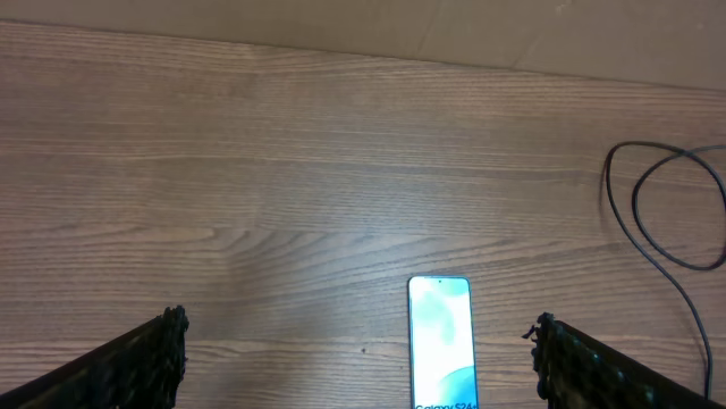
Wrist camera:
Distance from the end of the fingers to the phone at x=439, y=294, please.
Options: 36.2 cm | 17.1 cm | 76.4 cm
36.2 cm

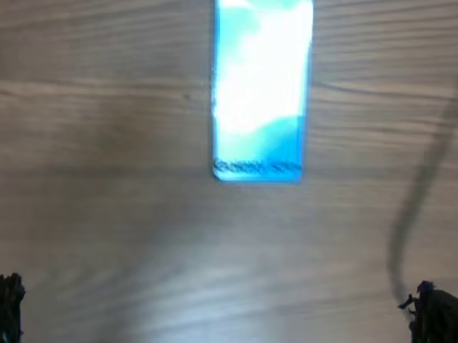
Distance from the end of the fingers to the phone at x=263, y=14, please.
Options: 27.7 cm | 14.8 cm | 97.1 cm | 51.9 cm
27.7 cm

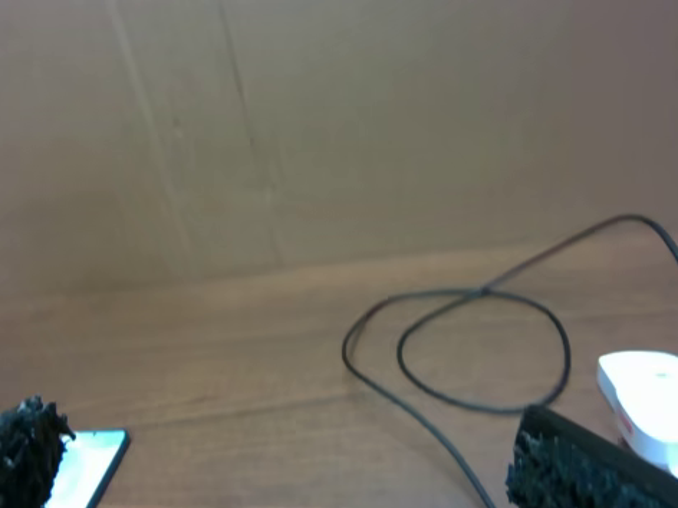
Distance from the end of the fingers to the phone at x=92, y=454, please.
Options: 28.2 cm | 41.0 cm
41.0 cm

